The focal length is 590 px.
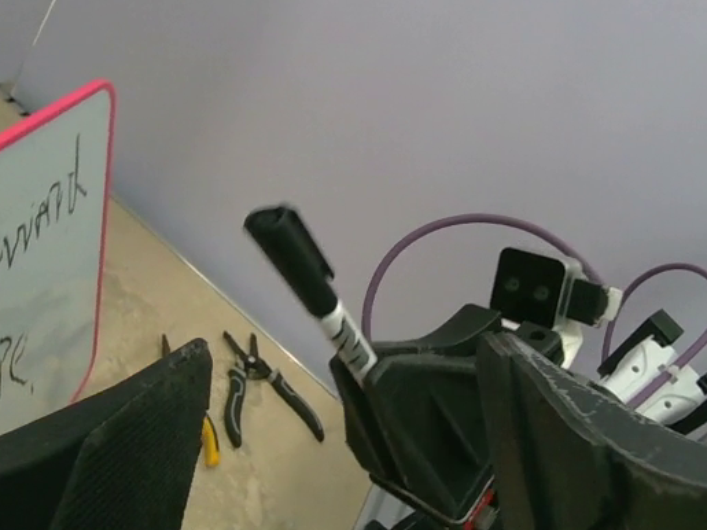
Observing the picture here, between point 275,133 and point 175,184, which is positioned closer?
point 275,133

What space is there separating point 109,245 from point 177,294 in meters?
0.101

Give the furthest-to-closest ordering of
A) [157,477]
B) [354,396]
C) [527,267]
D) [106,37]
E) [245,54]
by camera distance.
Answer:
[106,37], [245,54], [527,267], [354,396], [157,477]

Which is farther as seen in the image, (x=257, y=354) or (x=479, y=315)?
(x=257, y=354)

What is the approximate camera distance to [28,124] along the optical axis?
31.7 cm

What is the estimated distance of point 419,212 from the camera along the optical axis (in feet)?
2.417

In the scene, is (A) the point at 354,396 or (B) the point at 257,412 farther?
(B) the point at 257,412

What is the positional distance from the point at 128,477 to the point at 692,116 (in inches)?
26.49

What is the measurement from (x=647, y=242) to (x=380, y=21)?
40.3 centimetres

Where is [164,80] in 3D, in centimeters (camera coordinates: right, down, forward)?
(-25.6, -25.0, 80.3)

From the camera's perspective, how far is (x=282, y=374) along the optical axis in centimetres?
74.2

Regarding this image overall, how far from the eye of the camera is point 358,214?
765mm

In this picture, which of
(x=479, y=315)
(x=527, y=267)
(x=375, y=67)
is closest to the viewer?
(x=479, y=315)

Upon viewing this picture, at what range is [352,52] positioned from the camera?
2.320 ft

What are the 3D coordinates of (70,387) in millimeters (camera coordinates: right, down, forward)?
(-235, 102, 506)

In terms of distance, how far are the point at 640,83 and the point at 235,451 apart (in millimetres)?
580

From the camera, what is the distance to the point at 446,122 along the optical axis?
2.274 feet

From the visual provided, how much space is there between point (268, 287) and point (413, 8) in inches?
16.36

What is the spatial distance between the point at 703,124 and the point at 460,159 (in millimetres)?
266

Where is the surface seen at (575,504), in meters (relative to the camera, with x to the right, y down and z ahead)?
(0.034, 0.037, 0.090)

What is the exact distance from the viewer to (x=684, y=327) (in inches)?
26.41

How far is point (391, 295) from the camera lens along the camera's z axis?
2.573 ft

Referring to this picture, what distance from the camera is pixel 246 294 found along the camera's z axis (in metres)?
0.856
